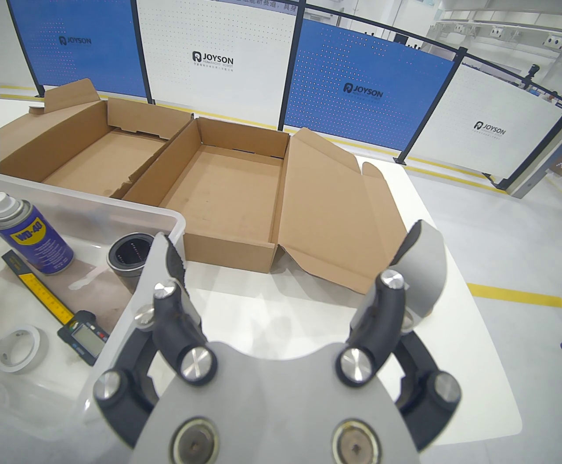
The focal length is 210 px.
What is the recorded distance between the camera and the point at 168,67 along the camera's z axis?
80.38 inches

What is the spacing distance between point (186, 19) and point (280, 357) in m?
2.610

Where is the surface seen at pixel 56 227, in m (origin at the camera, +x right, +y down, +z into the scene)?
(-0.312, 0.005, 0.271)

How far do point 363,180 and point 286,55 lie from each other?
200.6 centimetres

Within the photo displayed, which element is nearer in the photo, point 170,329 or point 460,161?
point 170,329

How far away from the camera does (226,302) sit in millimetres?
271

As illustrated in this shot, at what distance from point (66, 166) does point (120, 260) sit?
33.7 cm

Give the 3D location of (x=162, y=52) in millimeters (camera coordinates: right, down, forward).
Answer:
(-1166, -1675, 1941)

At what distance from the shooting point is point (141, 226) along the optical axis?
0.809ft

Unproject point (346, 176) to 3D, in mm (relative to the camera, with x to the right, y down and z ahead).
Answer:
(147, -105, 469)

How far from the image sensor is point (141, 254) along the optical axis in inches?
9.35

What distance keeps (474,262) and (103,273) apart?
6.826ft

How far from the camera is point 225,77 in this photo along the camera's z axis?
207.1cm

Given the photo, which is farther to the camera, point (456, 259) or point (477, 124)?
point (477, 124)

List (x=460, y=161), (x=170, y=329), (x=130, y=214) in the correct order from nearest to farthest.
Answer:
(x=170, y=329) < (x=130, y=214) < (x=460, y=161)

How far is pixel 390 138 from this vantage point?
2.326 meters

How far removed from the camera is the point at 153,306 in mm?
75

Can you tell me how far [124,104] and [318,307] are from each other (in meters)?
0.582

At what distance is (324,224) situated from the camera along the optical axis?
32.5 centimetres

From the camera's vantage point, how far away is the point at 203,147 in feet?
1.620

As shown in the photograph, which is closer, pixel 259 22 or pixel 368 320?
pixel 368 320

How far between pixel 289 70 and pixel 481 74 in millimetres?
1761

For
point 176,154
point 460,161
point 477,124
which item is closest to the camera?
point 176,154
